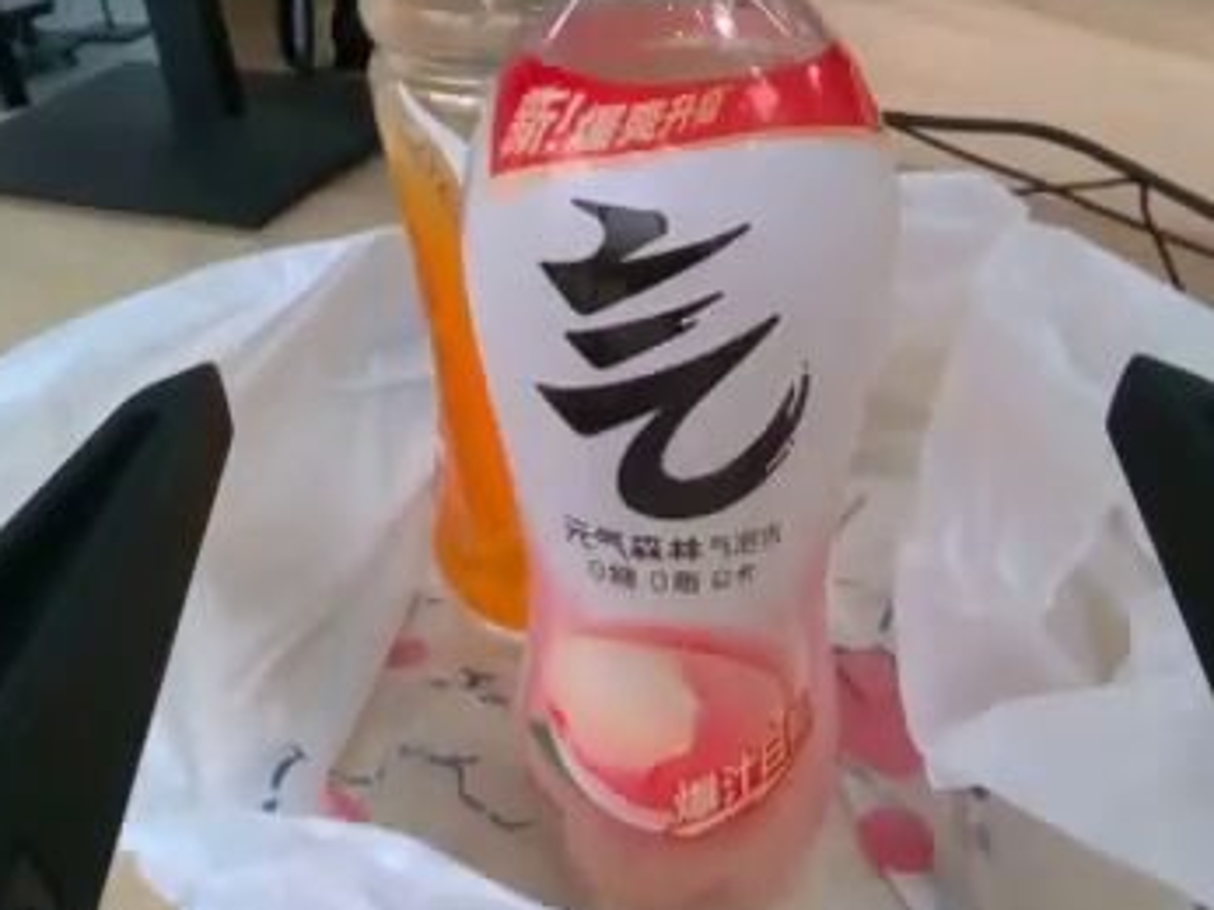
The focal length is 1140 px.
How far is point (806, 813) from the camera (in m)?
0.223
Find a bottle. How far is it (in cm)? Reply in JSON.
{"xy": [687, 197], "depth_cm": 13.3}
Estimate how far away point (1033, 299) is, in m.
0.262
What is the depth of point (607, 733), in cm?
19.7
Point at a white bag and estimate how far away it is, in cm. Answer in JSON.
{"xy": [1044, 883], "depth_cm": 21.9}
